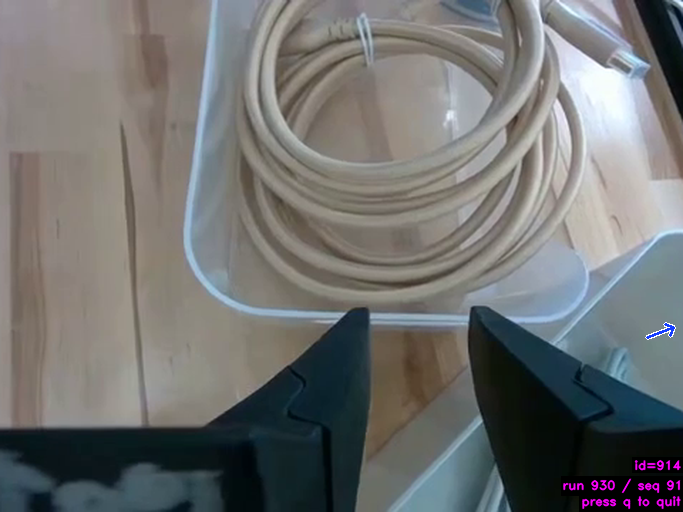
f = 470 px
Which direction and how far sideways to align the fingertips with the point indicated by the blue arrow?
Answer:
Approximately 13 centimetres to the right.
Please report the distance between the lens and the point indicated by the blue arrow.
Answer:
The point indicated by the blue arrow sits about 22 centimetres away.
